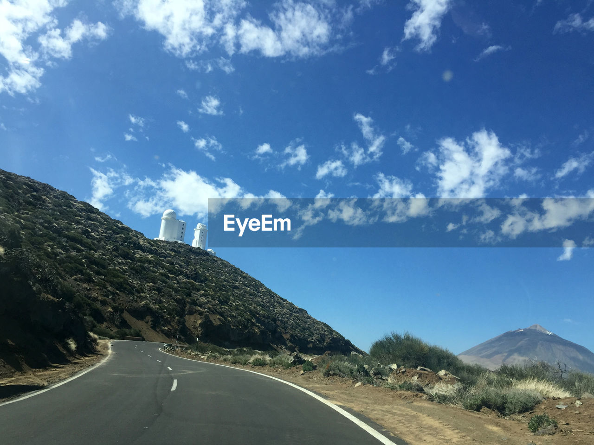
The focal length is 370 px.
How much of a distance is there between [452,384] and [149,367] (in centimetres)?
1367

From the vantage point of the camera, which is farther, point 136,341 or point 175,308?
point 175,308

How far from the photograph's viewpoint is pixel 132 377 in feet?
45.6

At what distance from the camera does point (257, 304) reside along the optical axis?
260 feet

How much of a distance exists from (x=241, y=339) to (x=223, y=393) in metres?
50.8

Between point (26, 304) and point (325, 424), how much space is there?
17.5 m

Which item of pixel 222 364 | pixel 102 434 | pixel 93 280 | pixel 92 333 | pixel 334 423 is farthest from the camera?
pixel 93 280

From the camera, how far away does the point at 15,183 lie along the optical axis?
60.9m

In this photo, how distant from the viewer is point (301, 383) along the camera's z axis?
14.5 meters

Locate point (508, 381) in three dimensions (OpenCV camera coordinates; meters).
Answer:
(6.19, 4.67, 10.83)

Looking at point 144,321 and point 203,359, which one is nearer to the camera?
point 203,359

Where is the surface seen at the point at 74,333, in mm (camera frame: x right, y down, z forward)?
(-13826, 6906, 22984)

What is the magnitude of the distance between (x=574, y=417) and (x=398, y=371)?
711cm

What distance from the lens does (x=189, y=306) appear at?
5928cm

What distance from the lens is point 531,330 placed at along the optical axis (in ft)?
172

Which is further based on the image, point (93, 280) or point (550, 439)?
point (93, 280)

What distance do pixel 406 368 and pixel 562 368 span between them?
4.95 meters

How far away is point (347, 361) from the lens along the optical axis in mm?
16906

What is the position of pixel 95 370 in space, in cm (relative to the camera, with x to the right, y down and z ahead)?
(-848, 625, 1560)

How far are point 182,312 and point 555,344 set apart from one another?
4924 centimetres

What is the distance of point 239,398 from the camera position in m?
9.78

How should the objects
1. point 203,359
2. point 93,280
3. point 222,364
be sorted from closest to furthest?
point 222,364 → point 203,359 → point 93,280

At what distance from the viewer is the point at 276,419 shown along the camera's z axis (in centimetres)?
745
